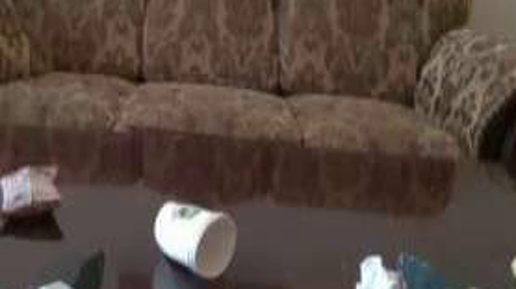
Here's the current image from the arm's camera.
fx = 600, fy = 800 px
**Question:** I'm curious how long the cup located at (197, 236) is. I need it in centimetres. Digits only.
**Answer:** 11.8

